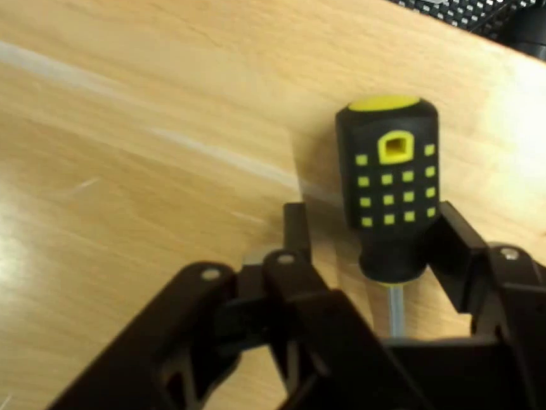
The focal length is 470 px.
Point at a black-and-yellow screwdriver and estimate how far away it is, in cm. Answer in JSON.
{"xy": [387, 124], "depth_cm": 14.6}
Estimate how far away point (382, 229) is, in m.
0.161
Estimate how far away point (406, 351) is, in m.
0.093
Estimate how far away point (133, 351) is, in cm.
9.0
